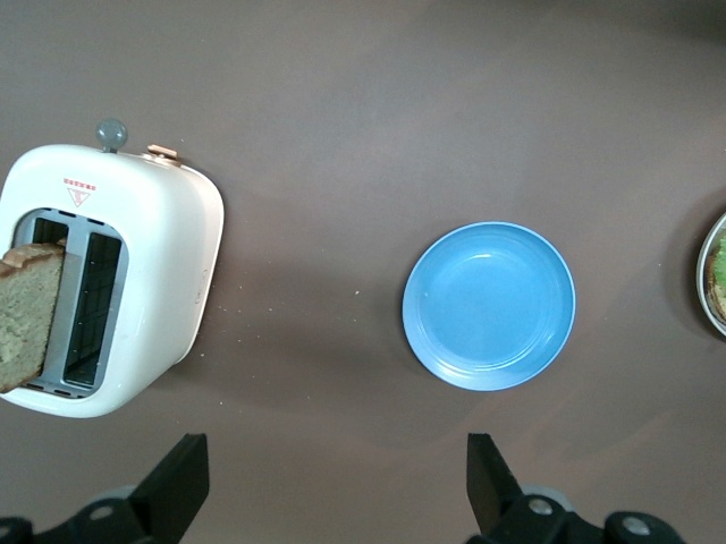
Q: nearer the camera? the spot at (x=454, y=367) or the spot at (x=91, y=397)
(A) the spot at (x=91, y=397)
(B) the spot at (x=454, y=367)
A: A
